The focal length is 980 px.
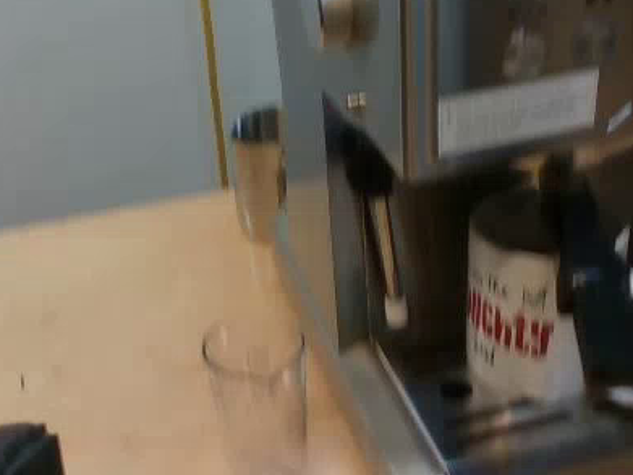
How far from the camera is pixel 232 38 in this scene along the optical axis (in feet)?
3.889

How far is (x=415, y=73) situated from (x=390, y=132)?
0.036 metres

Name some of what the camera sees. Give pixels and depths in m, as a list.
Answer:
- mug (504, 315): 0.498 m

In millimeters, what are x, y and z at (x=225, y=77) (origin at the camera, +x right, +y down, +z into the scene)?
(-111, -196, 1212)

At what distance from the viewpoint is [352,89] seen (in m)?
0.447

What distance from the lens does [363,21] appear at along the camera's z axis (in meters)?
0.409

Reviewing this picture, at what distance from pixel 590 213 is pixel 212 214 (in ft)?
1.469

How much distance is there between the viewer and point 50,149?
1177 millimetres

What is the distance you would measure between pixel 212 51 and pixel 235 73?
0.147ft

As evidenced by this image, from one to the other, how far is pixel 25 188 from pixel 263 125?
51.6 cm

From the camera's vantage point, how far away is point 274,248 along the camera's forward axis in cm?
71.1

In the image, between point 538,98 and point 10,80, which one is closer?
point 538,98

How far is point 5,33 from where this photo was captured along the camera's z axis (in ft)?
3.592

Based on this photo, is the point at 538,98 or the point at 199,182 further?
the point at 199,182

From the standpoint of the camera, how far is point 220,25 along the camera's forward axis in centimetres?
117.3

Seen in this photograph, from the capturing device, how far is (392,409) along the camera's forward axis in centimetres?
52.8

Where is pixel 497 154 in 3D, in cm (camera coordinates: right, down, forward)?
(7.4, -3.4, 40.1)

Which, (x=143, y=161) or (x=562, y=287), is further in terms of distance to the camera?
(x=143, y=161)
